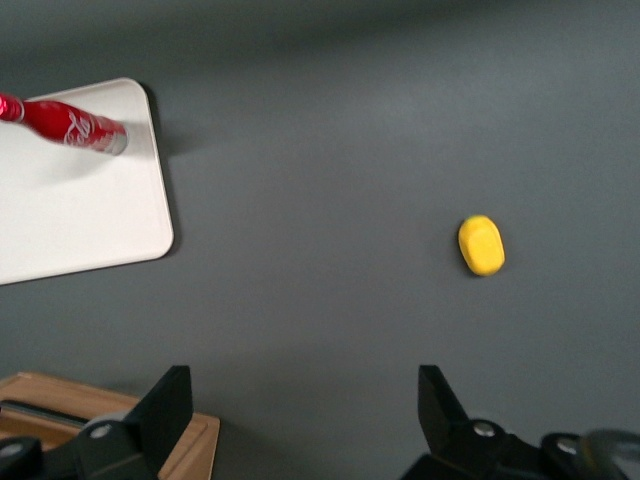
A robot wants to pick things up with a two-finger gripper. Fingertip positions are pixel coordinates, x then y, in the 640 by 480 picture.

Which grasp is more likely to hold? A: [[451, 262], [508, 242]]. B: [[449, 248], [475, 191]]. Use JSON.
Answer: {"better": "A", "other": "slips"}

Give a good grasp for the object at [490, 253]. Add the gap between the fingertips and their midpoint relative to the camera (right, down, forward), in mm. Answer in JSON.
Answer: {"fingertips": [[452, 252], [502, 236]], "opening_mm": 72, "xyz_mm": [215, 6, 542]}

